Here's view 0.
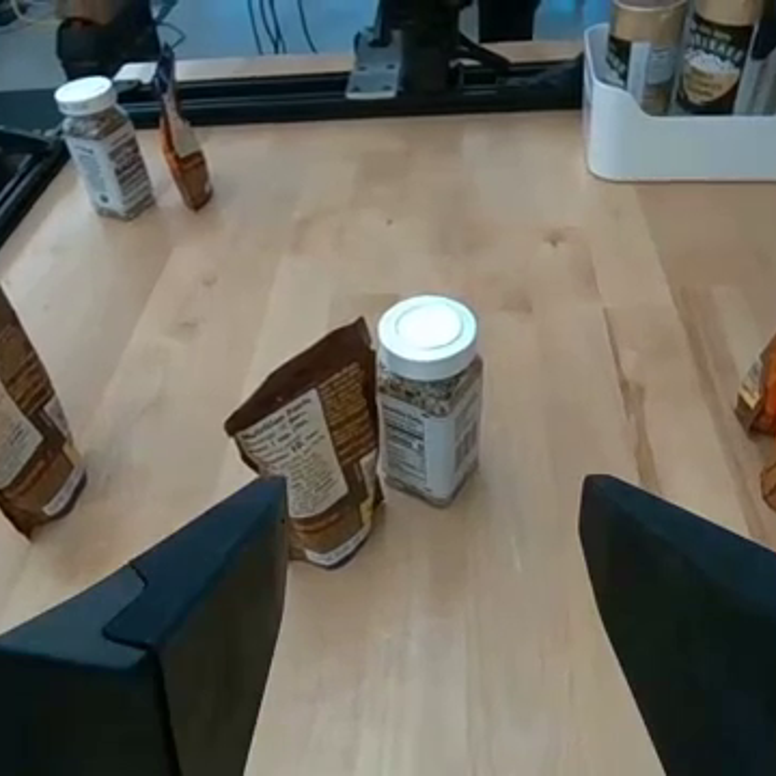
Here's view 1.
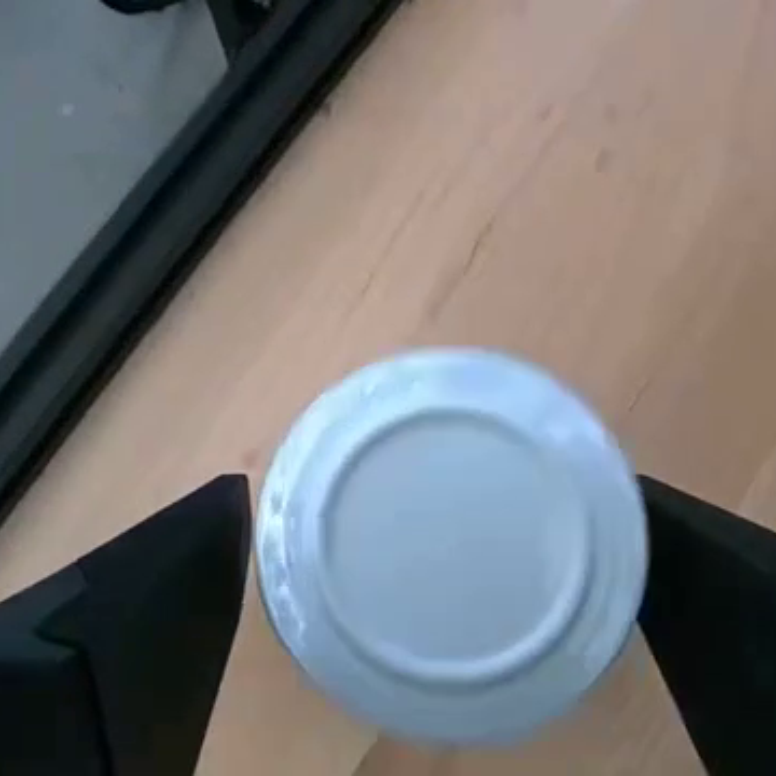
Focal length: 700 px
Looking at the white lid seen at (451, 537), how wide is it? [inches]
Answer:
1.7 in.
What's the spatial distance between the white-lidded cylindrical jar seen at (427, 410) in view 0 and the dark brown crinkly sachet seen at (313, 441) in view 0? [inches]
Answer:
2.1 in.
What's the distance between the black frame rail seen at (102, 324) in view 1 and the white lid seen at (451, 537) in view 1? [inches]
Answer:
5.1 in.
